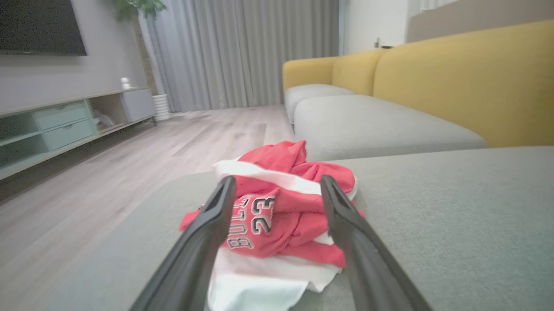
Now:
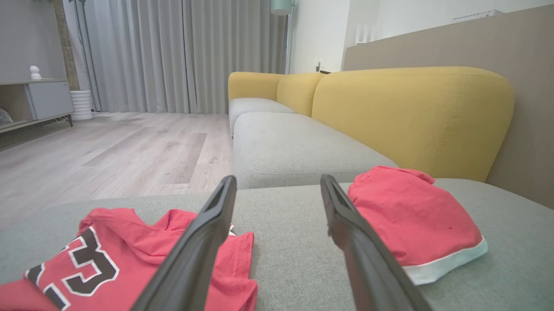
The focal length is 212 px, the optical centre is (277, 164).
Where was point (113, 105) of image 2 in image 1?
[184, 105]
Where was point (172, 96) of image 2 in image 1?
[232, 92]
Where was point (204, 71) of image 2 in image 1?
[259, 65]
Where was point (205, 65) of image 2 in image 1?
[260, 59]
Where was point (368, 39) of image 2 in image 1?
[435, 5]
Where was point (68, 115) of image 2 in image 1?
[152, 117]
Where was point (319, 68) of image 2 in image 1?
[379, 44]
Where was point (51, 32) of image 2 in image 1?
[133, 47]
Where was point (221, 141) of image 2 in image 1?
[281, 129]
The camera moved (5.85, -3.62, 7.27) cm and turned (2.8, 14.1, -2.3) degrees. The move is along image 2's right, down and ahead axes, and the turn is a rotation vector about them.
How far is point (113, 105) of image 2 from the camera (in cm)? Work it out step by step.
Same point in image 1: (184, 105)
Lens distortion: small
With the camera's turn undone = (184, 105) rotated by (-2.8, -14.1, 2.3) degrees = (117, 103)
Shift in x = 117 - 113 = 4 px, too small to triangulate
Depth by eye ≈ 309.5 cm
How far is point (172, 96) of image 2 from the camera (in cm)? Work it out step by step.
Same point in image 1: (232, 92)
Lens distortion: small
With the camera's turn undone = (232, 92) rotated by (-2.8, -14.1, 2.3) degrees = (178, 95)
Shift in x = 178 - 172 = 6 px, too small to triangulate
Depth by eye ≈ 324.2 cm
